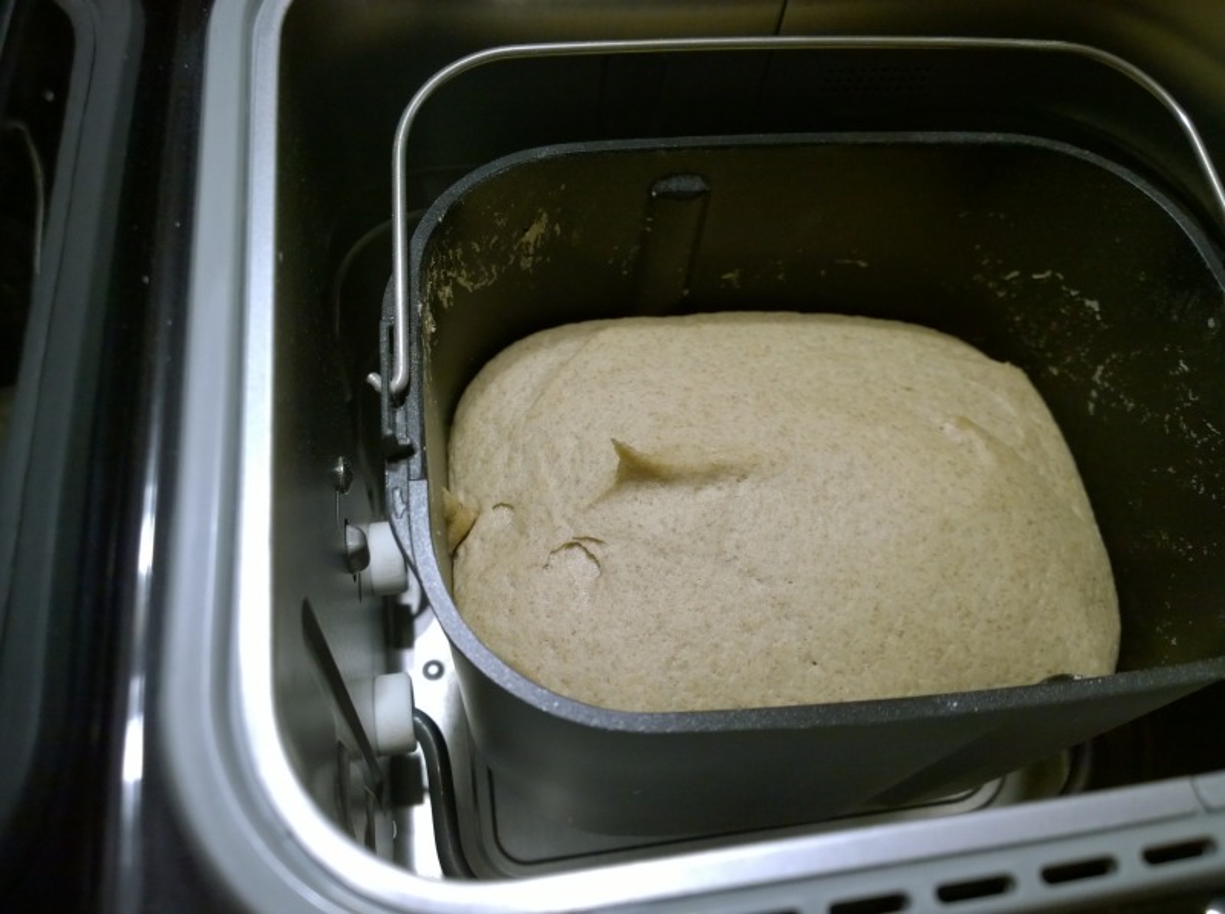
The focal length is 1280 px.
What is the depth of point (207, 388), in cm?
27.9
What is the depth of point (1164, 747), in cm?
38.7
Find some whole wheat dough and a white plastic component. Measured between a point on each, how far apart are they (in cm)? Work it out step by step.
Whole wheat dough: pixel (772, 516), depth ~ 33.3 cm
White plastic component: pixel (394, 714), depth ~ 34.2 cm
Offset in the image plane ~ 11.3 cm
Depth offset = 34.2 - 33.3 = 0.9 cm
Straight-line distance = sqrt(offset in the image plane**2 + depth offset**2) = sqrt(11.3**2 + 0.9**2) = 11.3 cm
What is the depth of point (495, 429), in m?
0.357
